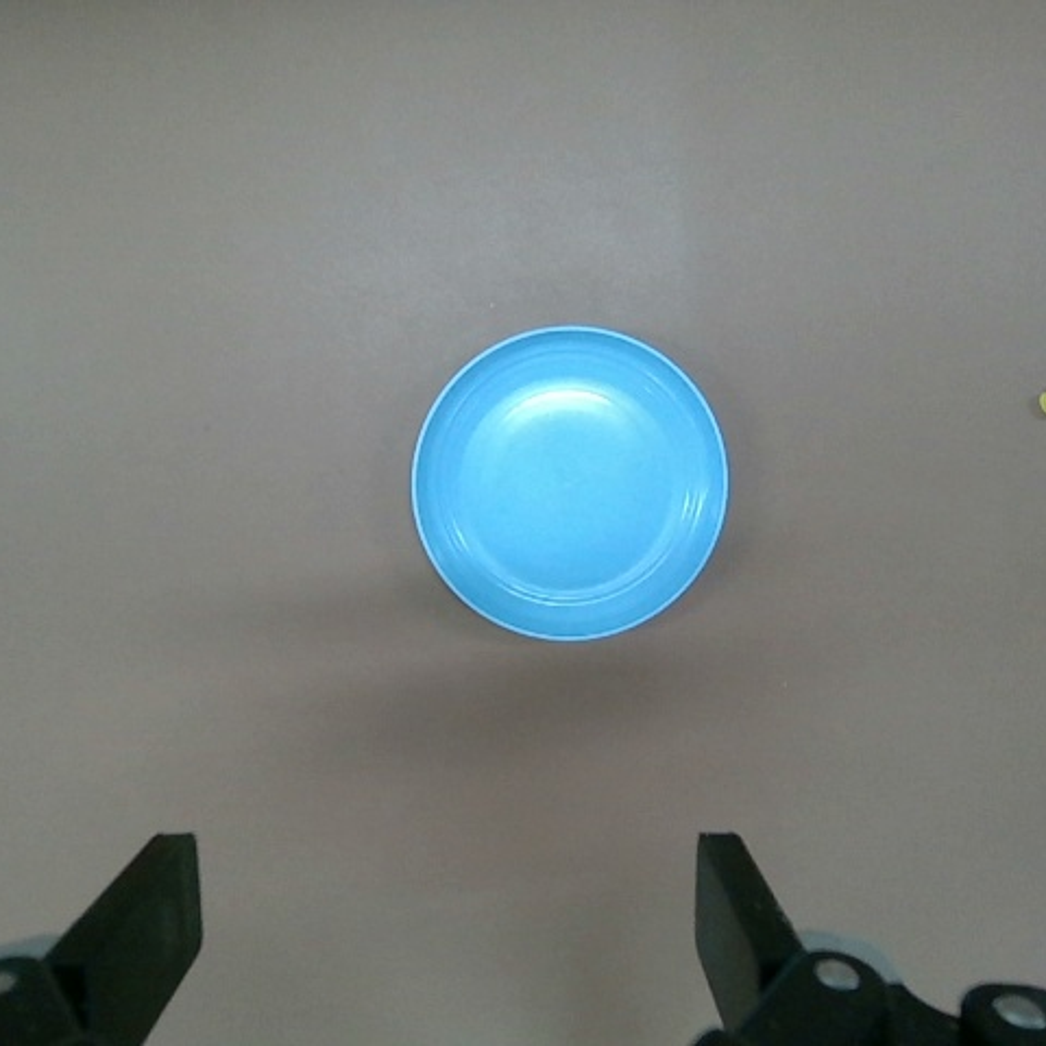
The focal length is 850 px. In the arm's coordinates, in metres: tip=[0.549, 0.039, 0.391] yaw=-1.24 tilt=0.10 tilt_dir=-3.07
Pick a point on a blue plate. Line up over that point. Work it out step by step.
Blue plate: at (572, 467)
Going straight down, the gripper lands at: (503, 515)
Gap right in the image ≈ 0.044 m
Gap up in the image ≈ 0.030 m
Image right, in the arm's axes = (cos(yaw), sin(yaw)) = (cos(-1.24), sin(-1.24)) = (0.325, -0.946)
Image up, in the arm's axes = (-sin(yaw), cos(yaw)) = (0.946, 0.325)
Move = gap right · image right + gap up · image up = 0.044 · (0.325, -0.946) + 0.030 · (0.946, 0.325) = (0.043, -0.032) m
Target = tip + move = (0.549, 0.039) + (0.043, -0.032) = (0.592, 0.007) m
Distance to move = √(0.043² + (-0.032)²) = 0.054 m
Lined up before moving (within 0.02 m)? 0.054 ≥ 0.02, so no
